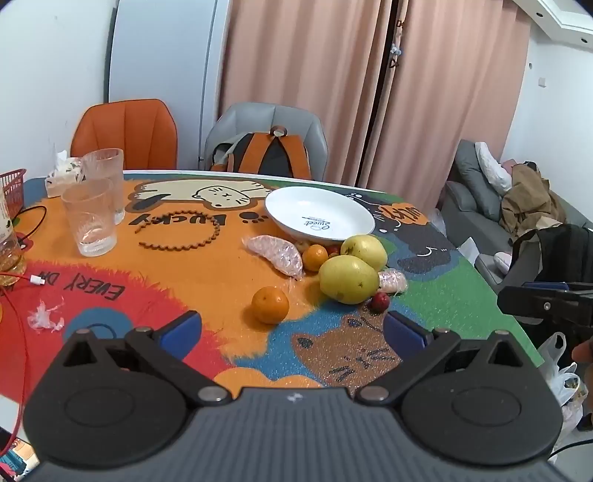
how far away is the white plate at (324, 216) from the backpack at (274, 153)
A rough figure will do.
approx. 49 cm
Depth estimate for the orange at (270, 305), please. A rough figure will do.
approx. 30 cm
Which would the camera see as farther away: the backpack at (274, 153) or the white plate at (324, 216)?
the backpack
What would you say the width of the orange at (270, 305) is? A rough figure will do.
approx. 4 cm
